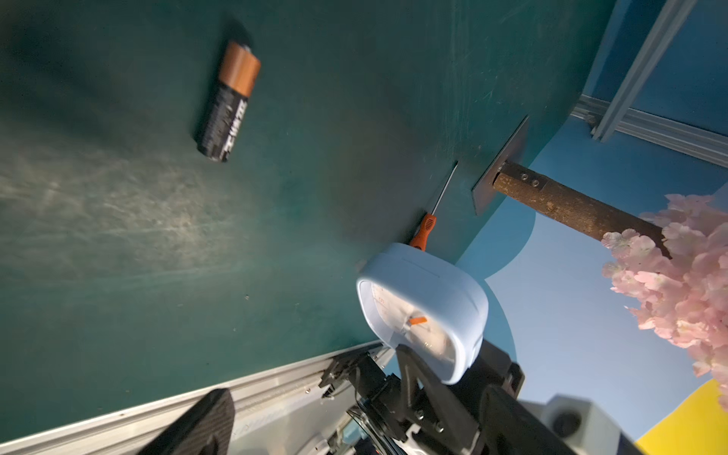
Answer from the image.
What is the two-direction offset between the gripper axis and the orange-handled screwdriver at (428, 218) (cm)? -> It's 9.8 cm to the right and 4.4 cm down.
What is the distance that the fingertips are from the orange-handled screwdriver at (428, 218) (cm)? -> 29.4 cm.
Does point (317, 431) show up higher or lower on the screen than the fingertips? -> In the shot, point (317, 431) appears lower than the fingertips.
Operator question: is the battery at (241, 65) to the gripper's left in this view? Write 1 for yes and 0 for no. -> 1
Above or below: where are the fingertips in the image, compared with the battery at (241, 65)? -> In the image, the fingertips are below the battery at (241, 65).
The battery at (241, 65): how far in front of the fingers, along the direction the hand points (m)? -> About 0.073 m, forward only.
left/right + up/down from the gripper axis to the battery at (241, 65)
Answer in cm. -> To line the gripper up with the battery at (241, 65) in its own frame, it should move 5.3 cm to the left and 10.4 cm up.
